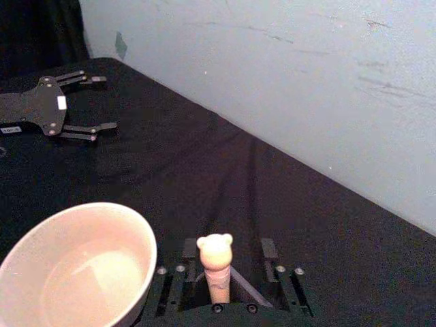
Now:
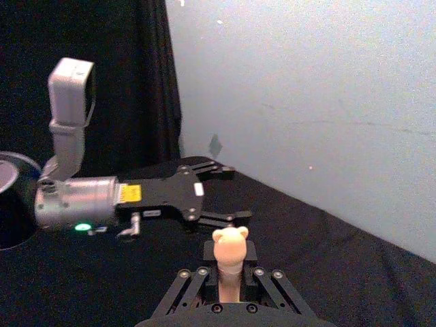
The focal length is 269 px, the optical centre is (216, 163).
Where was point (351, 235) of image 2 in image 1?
[233, 136]
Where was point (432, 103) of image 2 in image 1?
[296, 10]
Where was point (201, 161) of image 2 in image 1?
[107, 64]
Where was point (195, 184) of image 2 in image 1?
[59, 98]
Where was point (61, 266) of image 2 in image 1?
out of view
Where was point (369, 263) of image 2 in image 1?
[239, 158]
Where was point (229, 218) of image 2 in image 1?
[93, 130]
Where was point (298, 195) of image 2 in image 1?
[197, 99]
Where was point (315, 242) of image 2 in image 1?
[200, 143]
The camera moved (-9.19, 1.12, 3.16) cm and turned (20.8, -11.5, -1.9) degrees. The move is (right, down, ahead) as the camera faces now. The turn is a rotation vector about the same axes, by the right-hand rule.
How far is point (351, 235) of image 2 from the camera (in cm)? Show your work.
Same point in image 1: (233, 136)
Lens distortion: small
With the camera's turn undone = (233, 136) rotated by (-20.8, 11.5, 1.9) degrees = (290, 238)
Parallax in x = 290 − 351 = -61 px
Pixels from centre = 290 − 216 = 74 px
Depth = (focal length × move right − pixels from centre × move ahead) ÷ parallax = (269 × (-9.19) − 74 × 3.16) ÷ (-61) = (-2472.11 − 233.84) ÷ (-61) = -2705.95 ÷ (-61) = 44.4 cm
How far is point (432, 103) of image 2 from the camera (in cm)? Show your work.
Same point in image 1: (296, 10)
Lens distortion: small
With the camera's turn undone = (296, 10) rotated by (-20.8, 11.5, 1.9) degrees = (348, 118)
Parallax in x = 348 − 432 = -84 px
Pixels from centre = 348 − 216 = 132 px
Depth = (focal length × move right − pixels from centre × move ahead) ÷ parallax = (269 × (-9.19) − 132 × 3.16) ÷ (-84) = (-2472.11 − 417.12) ÷ (-84) = -2889.23 ÷ (-84) = 34.4 cm
